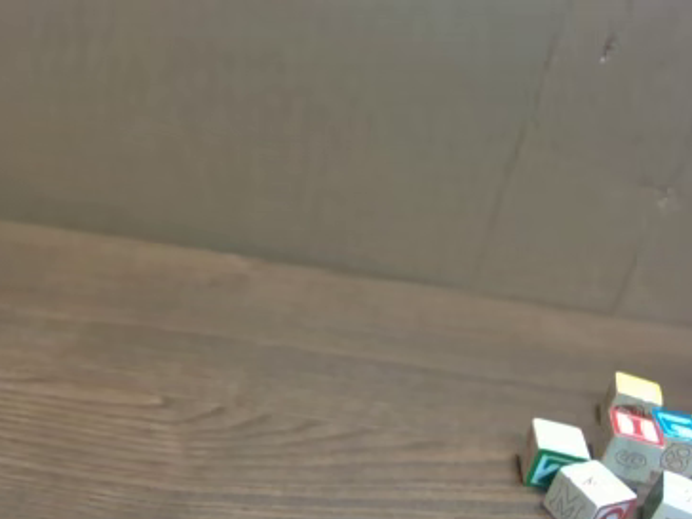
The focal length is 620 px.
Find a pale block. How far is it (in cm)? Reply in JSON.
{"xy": [557, 447], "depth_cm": 36.3}
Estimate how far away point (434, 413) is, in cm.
43.0
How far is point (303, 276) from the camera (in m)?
0.599
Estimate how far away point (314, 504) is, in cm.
34.0
